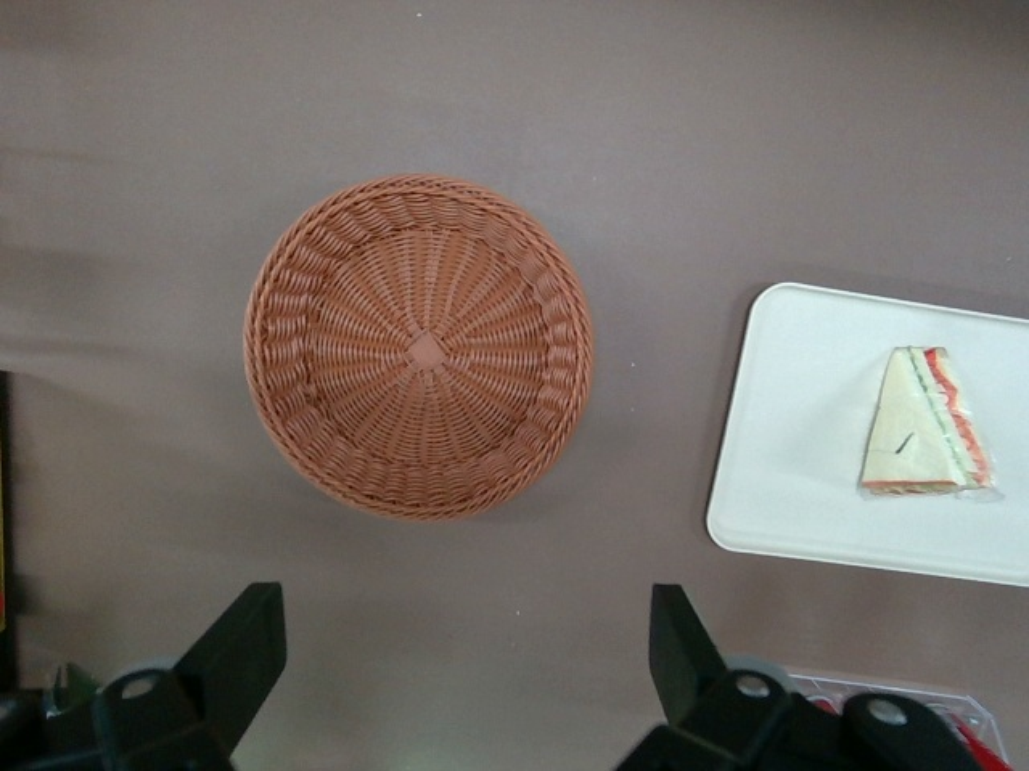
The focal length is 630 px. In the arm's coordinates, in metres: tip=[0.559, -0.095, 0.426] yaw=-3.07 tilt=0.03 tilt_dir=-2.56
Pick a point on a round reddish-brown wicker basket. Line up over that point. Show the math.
Round reddish-brown wicker basket: pixel (420, 333)
Going straight down, the gripper lands at: (492, 382)
Gap right in the picture: about -0.065 m
Gap up in the picture: about 0.046 m
Picture right, in the arm's axes = (cos(yaw), sin(yaw)) = (cos(-3.07), sin(-3.07)) = (-0.997, -0.072)
Picture up, in the arm's axes = (-sin(yaw), cos(yaw)) = (0.072, -0.997)
Move = gap right * picture right + gap up * picture up = -0.065 * (-0.997, -0.072) + 0.046 * (0.072, -0.997) = (0.068, -0.041) m
New position = tip + move = (0.559, -0.095) + (0.068, -0.041) = (0.627, -0.136) m
Distance to move = sqrt(0.068^2 + (-0.041)^2) = 0.079 m
Lined up before the move (within 0.02 m)? 0.079 >= 0.02, so no
